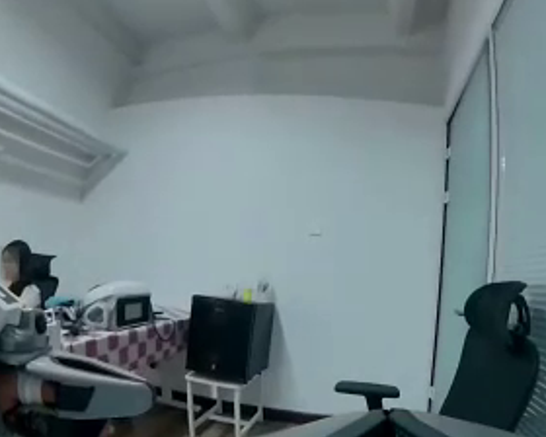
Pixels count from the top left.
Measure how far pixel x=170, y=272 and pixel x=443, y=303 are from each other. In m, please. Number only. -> 2.06
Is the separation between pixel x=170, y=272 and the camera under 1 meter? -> no
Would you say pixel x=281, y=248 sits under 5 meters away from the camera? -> yes
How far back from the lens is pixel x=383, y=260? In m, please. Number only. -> 1.91
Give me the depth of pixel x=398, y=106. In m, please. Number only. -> 2.11
